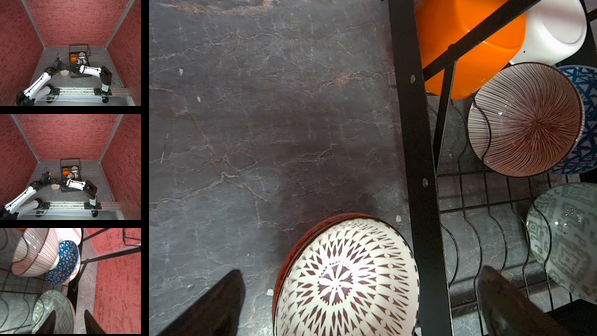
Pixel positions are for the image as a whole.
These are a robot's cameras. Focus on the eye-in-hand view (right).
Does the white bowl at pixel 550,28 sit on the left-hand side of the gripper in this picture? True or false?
False.
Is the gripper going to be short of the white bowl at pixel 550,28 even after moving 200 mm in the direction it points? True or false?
True.
